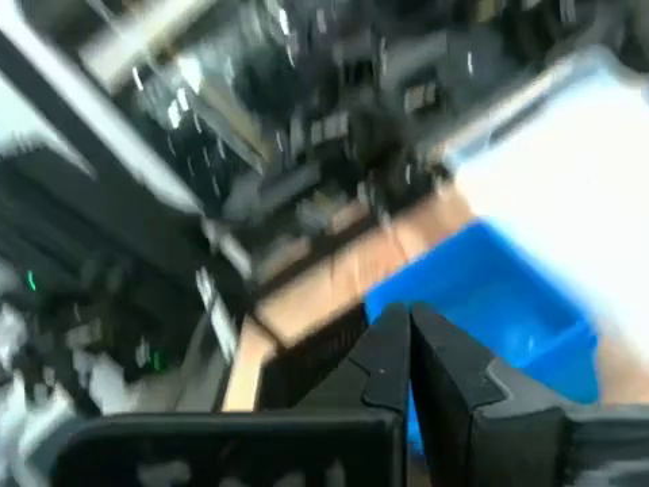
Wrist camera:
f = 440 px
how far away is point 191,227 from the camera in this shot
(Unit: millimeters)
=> 786 millimeters
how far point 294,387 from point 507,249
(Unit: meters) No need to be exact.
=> 0.21 meters
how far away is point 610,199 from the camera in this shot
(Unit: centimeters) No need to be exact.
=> 36 centimeters
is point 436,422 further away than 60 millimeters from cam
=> Yes
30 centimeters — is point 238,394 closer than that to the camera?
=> No
